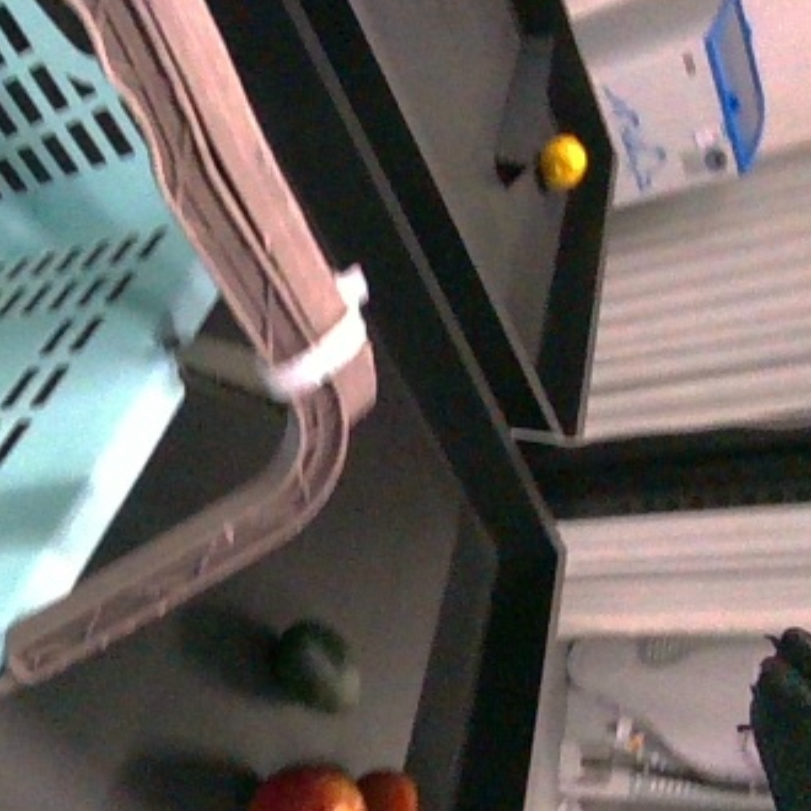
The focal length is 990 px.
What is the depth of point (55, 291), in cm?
43.3
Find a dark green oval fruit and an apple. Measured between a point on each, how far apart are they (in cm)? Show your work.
Dark green oval fruit: pixel (315, 669), depth ≈ 70.2 cm
Apple: pixel (308, 807), depth ≈ 64.0 cm
Offset in the image plane ≈ 7.7 cm
Depth offset = 70.2 − 64.0 = 6.2 cm
Total distance = √(offset in the image plane² + depth offset²) = √(7.7² + 6.2²) = 9.9 cm
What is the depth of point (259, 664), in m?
0.69
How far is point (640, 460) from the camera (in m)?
1.04
